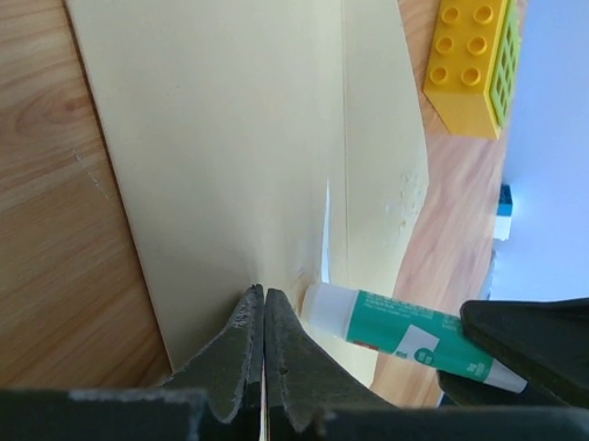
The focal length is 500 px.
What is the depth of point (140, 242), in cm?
11.0
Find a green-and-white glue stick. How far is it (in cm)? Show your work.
Position in the image: (377, 322)
Edges: (303, 298), (490, 356)
Size in the image = √((490 - 303)² + (356 - 298)²) = 196 px
True size ≈ 6.4 cm
Distance = focal length × true size / size in the image = 500 × 6.4 / 196 = 16.3 cm
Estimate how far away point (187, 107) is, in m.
0.114
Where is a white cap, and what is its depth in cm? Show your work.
Position in the image: (330, 300)
Edges: (302, 301), (351, 315)
Size in the image = √((351 - 302)² + (315 - 301)²) = 51 px
True size ≈ 1.8 cm
Distance = focal length × true size / size in the image = 500 × 1.8 / 51 = 17.6 cm
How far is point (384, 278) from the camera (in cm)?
26.3
